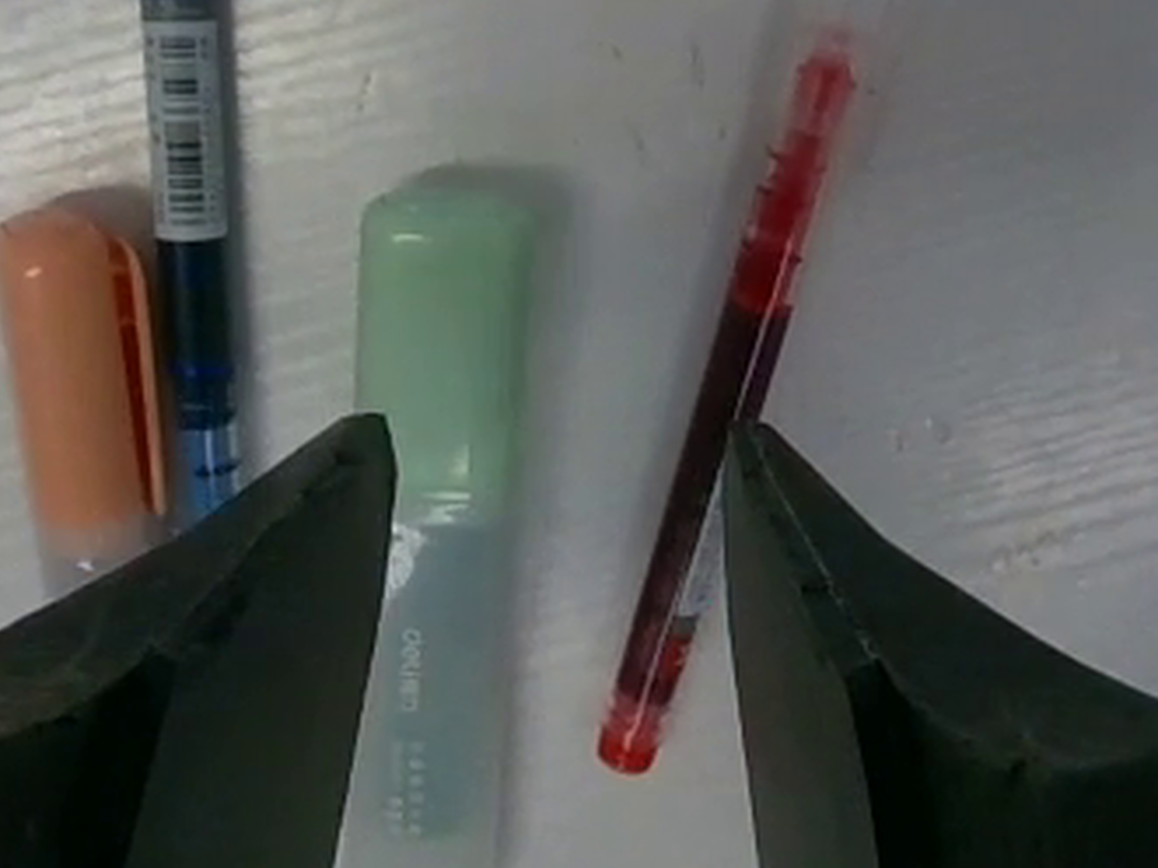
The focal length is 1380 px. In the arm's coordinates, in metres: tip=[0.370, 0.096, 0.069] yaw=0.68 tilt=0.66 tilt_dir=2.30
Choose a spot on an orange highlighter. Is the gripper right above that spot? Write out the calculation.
Orange highlighter: pixel (78, 379)
Spot straight below the gripper: (580, 336)
Gap right in the image ≈ -0.067 m
Gap up in the image ≈ -0.004 m
Image right, in the arm's axes = (cos(yaw), sin(yaw)) = (cos(0.68), sin(0.68)) = (0.778, 0.629)
Image up, in the arm's axes = (-sin(yaw), cos(yaw)) = (-0.629, 0.778)
Move = gap right × image right + gap up × image up = -0.067 × (0.778, 0.629) + (-0.004) × (-0.629, 0.778) = (-0.050, -0.045) m
New position = tip + move = (0.370, 0.096) + (-0.050, -0.045) = (0.320, 0.051) m
Distance to move = √((-0.050)² + (-0.045)²) = 0.067 m
Lined up (within 0.02 m)? 0.067 ≥ 0.02, so no
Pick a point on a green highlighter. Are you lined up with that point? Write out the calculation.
Green highlighter: pixel (442, 467)
Spot straight below the gripper: (580, 336)
Gap right in the image ≈ -0.019 m
Gap up in the image ≈ -0.018 m
Image right, in the arm's axes = (cos(yaw), sin(yaw)) = (cos(0.68), sin(0.68)) = (0.778, 0.629)
Image up, in the arm's axes = (-sin(yaw), cos(yaw)) = (-0.629, 0.778)
Move = gap right × image right + gap up × image up = -0.019 × (0.778, 0.629) + (-0.018) × (-0.629, 0.778) = (-0.003, -0.026) m
New position = tip + move = (0.370, 0.096) + (-0.003, -0.026) = (0.367, 0.070) m
Distance to move = √((-0.003)² + (-0.026)²) = 0.026 m
Lined up (within 0.02 m)? 0.026 ≥ 0.02, so no
